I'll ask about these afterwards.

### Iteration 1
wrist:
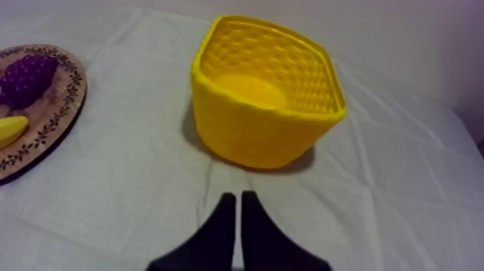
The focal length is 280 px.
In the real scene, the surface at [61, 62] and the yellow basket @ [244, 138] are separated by 33.1 centimeters, point to point.
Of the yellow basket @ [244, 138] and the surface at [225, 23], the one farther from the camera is the surface at [225, 23].
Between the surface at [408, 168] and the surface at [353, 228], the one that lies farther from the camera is the surface at [408, 168].

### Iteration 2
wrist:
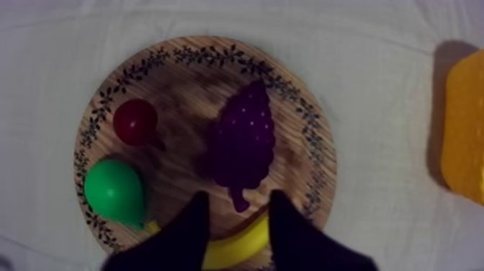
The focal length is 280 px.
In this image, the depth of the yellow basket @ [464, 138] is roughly 26.1 centimeters.
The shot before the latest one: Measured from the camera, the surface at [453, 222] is 37.7 centimeters away.
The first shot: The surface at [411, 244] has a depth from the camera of 32.6 centimeters.
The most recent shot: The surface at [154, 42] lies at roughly 29.5 centimeters from the camera.
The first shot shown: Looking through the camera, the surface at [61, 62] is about 36.7 centimeters away.
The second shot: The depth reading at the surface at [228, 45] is 29.0 centimeters.
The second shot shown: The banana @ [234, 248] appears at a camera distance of 27.5 centimeters.
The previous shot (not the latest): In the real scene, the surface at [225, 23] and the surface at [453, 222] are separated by 50.4 centimeters, point to point.
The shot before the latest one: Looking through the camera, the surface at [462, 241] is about 35.1 centimeters away.
